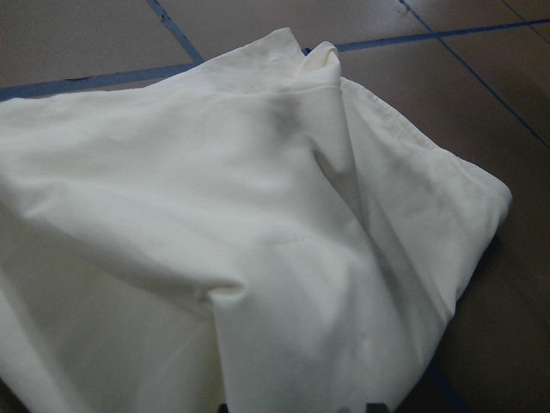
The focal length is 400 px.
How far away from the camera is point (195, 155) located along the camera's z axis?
226 millimetres

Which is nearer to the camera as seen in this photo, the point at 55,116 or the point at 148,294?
the point at 148,294

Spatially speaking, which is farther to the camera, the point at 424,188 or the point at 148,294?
the point at 424,188

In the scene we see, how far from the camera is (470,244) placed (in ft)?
0.988

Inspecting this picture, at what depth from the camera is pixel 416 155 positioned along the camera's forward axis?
359 millimetres

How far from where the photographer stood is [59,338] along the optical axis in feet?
0.560

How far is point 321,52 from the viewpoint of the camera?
0.350 meters

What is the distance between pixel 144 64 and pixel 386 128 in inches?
8.44

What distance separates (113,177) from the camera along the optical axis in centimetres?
20.1

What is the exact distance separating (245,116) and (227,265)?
0.396 ft

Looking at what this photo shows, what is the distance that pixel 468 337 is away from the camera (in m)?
0.271

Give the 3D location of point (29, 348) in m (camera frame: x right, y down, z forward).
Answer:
(-0.102, 0.058, 0.164)

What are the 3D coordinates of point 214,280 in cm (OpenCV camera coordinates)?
(-2.4, 2.8, 15.6)

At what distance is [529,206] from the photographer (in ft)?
1.320

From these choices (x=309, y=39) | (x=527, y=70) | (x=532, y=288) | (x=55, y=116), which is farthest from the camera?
(x=527, y=70)

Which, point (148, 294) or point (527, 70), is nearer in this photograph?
point (148, 294)

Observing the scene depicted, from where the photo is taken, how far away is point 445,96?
46.3cm

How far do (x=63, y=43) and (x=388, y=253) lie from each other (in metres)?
0.264

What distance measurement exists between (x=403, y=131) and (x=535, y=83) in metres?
0.395

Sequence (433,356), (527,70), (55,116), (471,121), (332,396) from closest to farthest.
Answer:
(332,396), (55,116), (433,356), (471,121), (527,70)

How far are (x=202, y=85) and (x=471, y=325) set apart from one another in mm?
251

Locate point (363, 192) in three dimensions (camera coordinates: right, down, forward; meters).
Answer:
(0.067, -0.013, 0.306)

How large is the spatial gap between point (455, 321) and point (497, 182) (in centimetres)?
13.3
